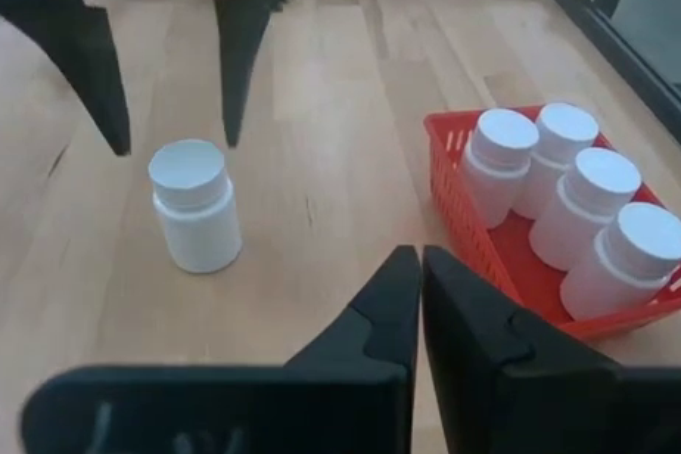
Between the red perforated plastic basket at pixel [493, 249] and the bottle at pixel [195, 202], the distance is 14.9 centimeters.
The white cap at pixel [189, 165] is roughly 3.4 centimeters across.
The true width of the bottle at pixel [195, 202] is 3.8 centimeters.
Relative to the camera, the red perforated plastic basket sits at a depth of 23.9 centimeters.
